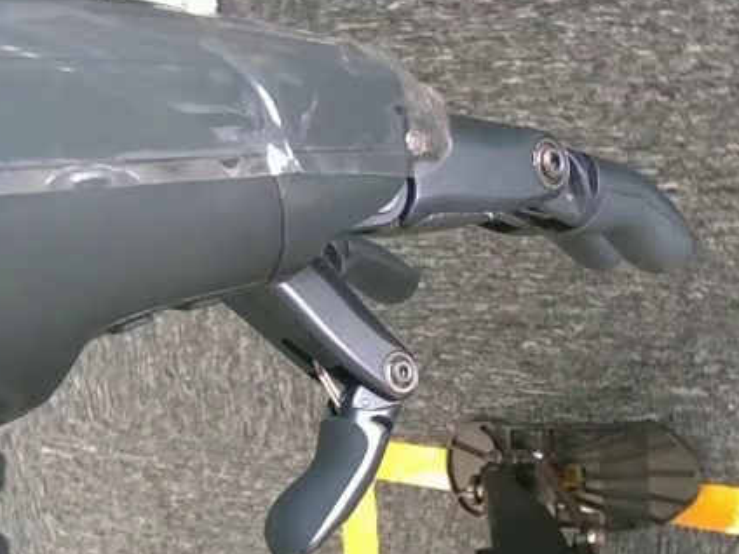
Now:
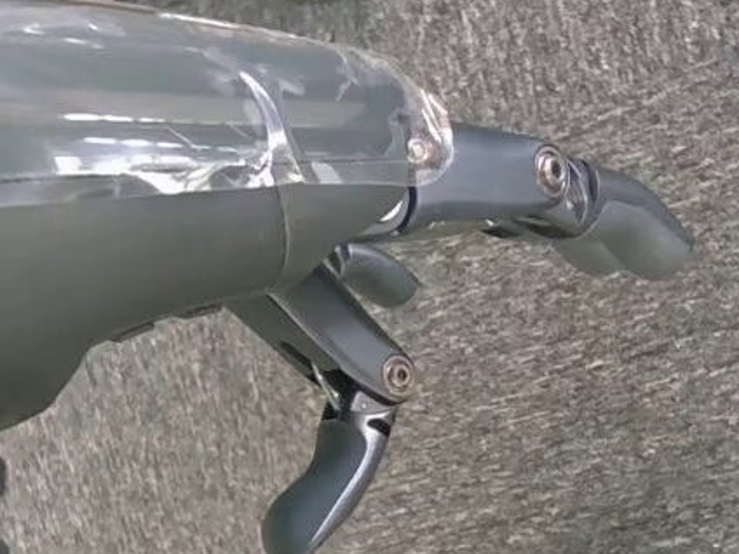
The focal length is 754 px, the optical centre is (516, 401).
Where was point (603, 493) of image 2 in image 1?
[634, 324]
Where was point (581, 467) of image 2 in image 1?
[619, 291]
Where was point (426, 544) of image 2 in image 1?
[437, 325]
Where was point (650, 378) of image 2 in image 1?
[723, 218]
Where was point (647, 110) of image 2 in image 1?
out of view
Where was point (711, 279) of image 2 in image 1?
out of view
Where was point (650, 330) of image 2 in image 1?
out of view
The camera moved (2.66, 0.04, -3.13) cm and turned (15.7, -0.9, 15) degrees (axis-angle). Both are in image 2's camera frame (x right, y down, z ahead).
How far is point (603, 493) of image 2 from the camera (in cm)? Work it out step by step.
In image 1: (634, 324)
Lens distortion: small
Without the rotation = (634, 324) rotated by (-15.7, 0.9, -15) degrees = (650, 500)
Disparity in x = 650 - 603 = 47 px
Pixels from centre = 650 - 516 = 134 px
Depth = (focal length * move right - pixels from centre * move ahead) / disparity = (754 * 2.66 - 134 * (-3.13)) / 47 = (2005.64 - (-419.42)) / 47 = 2425.06 / 47 = 51.6 cm
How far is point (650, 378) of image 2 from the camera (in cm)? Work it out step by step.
In image 1: (723, 218)
Lens distortion: small
Without the rotation = (723, 218) rotated by (-15.7, 0.9, -15) degrees = (702, 379)
Disparity in x = 702 - 650 = 52 px
Pixels from centre = 702 - 516 = 186 px
Depth = (focal length * move right - pixels from centre * move ahead) / disparity = (754 * 2.66 - 186 * (-3.13)) / 52 = (2005.64 - (-582.18)) / 52 = 2587.82 / 52 = 49.8 cm
